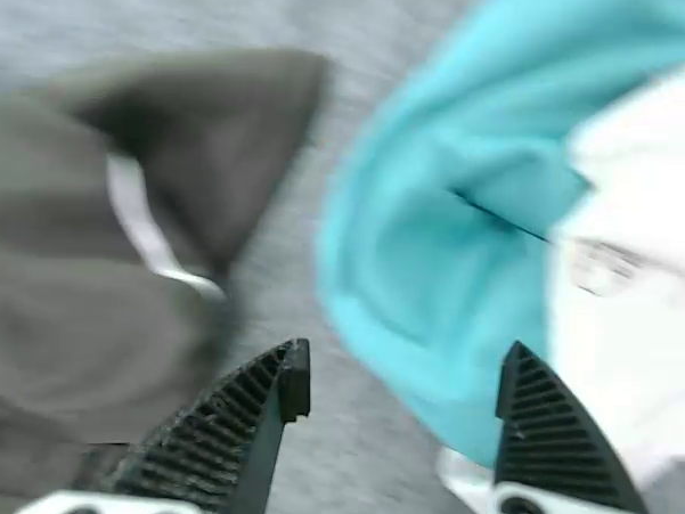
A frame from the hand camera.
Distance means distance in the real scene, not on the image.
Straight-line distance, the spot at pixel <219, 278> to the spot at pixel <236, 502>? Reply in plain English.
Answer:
A straight line from the spot at pixel <219, 278> to the spot at pixel <236, 502> would be 13.8 cm long.
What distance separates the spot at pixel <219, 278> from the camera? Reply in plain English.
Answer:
The spot at pixel <219, 278> lies at roughly 21.2 cm from the camera.
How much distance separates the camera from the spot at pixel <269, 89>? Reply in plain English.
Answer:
Along the camera's viewing axis, the spot at pixel <269, 89> is 19.7 cm out.
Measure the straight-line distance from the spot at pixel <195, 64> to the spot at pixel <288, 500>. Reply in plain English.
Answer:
From the spot at pixel <195, 64> to the spot at pixel <288, 500> it is 18.6 cm.
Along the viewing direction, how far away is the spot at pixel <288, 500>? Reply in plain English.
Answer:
Seen from the camera, the spot at pixel <288, 500> lies at a depth of 23.0 cm.
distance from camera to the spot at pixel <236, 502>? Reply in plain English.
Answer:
In camera coordinates, the spot at pixel <236, 502> has a depth of 8.1 cm.
